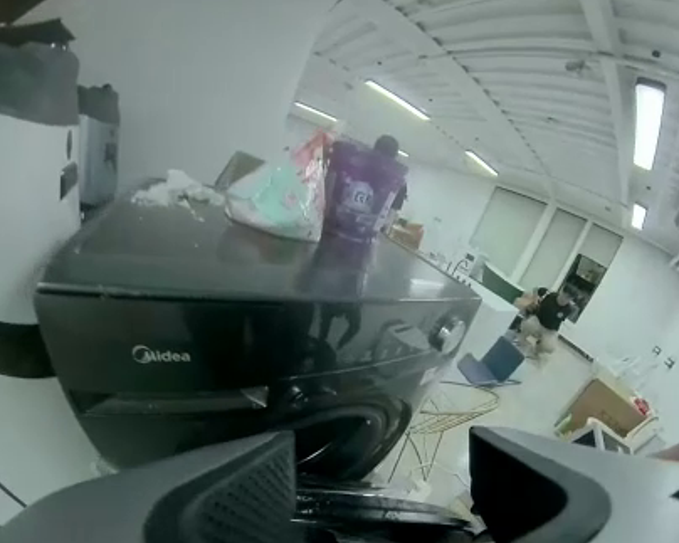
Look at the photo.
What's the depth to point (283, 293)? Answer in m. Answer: 0.222 m
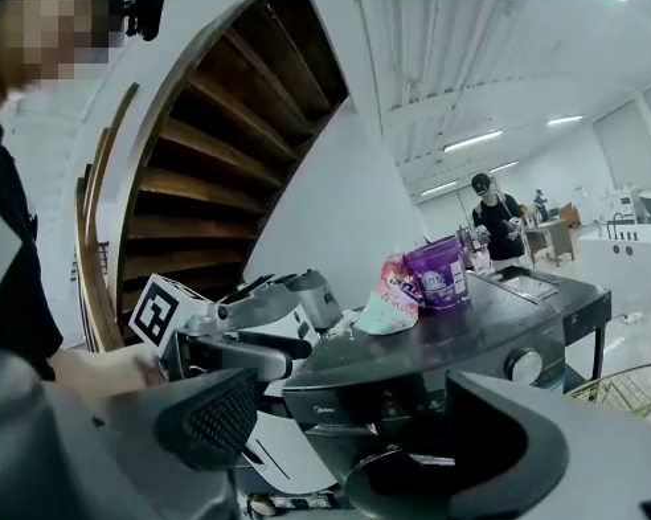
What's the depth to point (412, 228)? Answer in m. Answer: 1.594 m
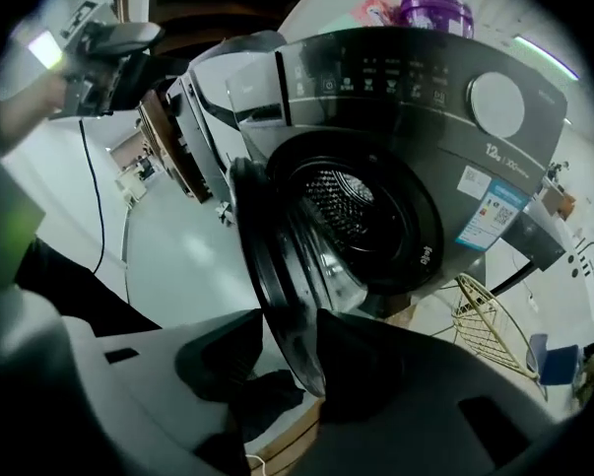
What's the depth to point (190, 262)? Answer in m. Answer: 1.008 m
